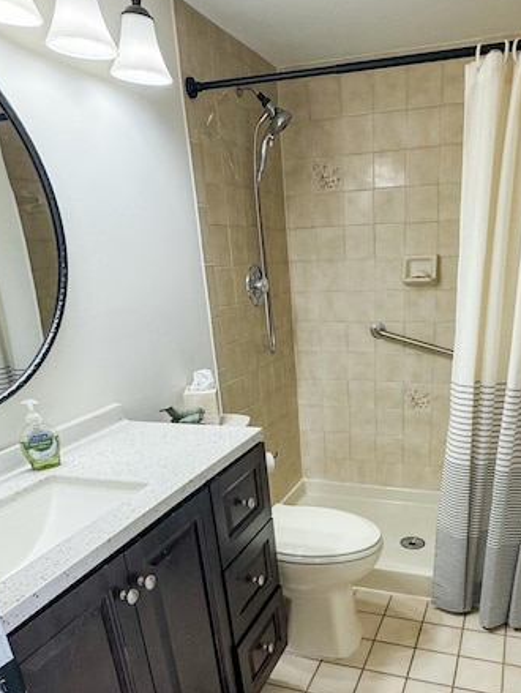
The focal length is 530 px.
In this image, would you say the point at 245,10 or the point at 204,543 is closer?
the point at 204,543

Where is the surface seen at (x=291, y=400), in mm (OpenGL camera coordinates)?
(180, -316, -2869)

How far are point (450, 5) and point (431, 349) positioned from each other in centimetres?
128

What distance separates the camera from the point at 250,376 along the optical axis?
2.46 meters

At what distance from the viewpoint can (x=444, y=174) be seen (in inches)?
98.6

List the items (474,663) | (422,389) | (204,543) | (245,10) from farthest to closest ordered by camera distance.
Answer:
(422,389) > (245,10) > (474,663) > (204,543)

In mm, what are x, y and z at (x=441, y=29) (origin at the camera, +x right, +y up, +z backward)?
(732, 1181, -2337)

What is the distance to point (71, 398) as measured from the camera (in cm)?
160

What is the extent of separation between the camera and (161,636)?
1086 mm

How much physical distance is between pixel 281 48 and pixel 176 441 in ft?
6.01

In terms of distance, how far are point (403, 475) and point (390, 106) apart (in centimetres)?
174

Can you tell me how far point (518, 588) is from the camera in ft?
5.48

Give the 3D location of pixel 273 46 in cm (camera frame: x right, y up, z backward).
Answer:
(9, 117, -255)

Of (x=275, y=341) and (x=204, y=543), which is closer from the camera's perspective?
(x=204, y=543)

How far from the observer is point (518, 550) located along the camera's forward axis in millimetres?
1695

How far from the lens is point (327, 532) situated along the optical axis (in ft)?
5.81

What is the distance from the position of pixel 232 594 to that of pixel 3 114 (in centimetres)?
130

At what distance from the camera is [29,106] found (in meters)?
1.58

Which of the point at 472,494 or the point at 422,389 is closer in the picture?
the point at 472,494

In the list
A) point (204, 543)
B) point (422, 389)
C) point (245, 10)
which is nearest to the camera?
point (204, 543)

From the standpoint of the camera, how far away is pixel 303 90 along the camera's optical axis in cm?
275

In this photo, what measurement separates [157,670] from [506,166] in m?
1.71

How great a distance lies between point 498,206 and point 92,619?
5.31 ft
